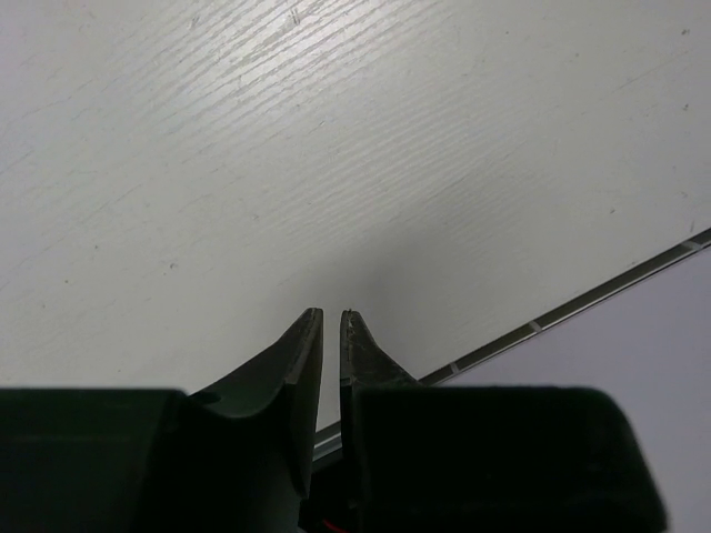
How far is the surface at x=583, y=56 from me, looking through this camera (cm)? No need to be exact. About 21 centimetres from the camera.
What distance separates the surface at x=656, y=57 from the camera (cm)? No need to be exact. Approximately 21 centimetres.
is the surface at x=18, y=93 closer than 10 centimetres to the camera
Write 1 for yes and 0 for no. 0
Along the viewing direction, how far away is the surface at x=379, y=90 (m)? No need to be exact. It's 0.22 metres away.
